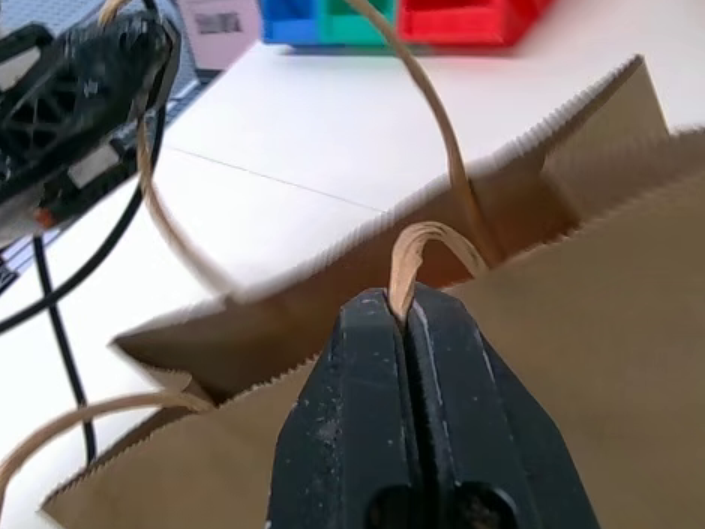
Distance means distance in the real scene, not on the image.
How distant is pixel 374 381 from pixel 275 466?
1.5cm

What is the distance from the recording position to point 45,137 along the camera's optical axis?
0.564 feet

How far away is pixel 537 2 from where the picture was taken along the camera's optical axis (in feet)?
1.58

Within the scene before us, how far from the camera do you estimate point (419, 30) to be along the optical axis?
509mm

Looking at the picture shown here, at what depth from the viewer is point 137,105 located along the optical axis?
0.17 m

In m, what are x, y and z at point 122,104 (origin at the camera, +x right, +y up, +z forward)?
(-0.067, 0.047, 0.169)

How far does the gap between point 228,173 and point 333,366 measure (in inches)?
20.90

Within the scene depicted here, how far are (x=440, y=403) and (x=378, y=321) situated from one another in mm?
17

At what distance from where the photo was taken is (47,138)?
172mm

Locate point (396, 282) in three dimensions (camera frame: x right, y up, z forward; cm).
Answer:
(0.7, -0.3, 9.6)

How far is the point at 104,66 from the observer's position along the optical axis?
0.17m

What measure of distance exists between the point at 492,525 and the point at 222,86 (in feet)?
2.46

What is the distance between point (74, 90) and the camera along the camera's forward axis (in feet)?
0.56

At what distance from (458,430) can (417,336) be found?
0.060 feet

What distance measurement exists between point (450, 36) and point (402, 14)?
5.1cm

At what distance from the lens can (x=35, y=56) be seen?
183 mm

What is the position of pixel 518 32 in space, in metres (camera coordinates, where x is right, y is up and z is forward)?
(0.135, 0.189, 0.476)

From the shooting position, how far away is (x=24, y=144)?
6.80 inches
